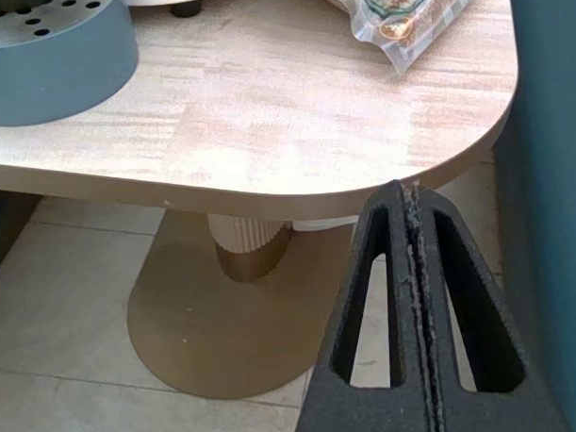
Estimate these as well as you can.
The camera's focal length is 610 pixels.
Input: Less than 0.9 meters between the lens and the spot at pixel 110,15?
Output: Yes
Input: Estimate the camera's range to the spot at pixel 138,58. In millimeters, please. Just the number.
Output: 391
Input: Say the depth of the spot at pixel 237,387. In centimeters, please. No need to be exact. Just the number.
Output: 104
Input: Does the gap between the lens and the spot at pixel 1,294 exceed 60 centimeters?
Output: Yes
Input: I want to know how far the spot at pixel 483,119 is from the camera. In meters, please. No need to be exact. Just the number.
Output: 0.34
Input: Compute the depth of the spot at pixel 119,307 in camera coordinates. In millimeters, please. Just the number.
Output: 1098
